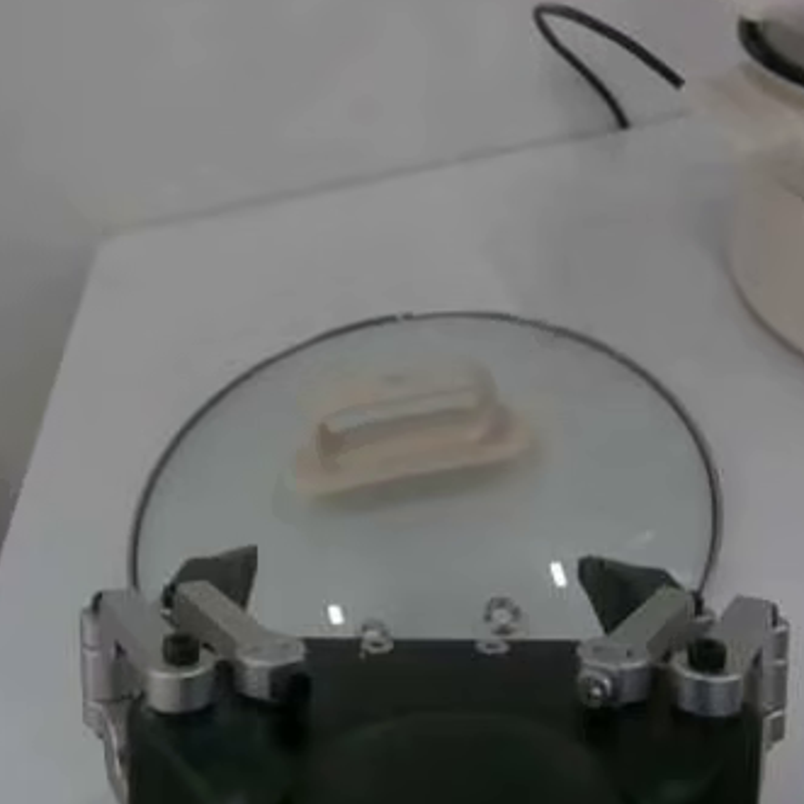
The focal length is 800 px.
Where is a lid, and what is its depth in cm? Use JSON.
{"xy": [448, 450], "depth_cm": 36.6}
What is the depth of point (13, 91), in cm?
59.1
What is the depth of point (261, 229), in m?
0.633
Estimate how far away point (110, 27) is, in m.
0.576
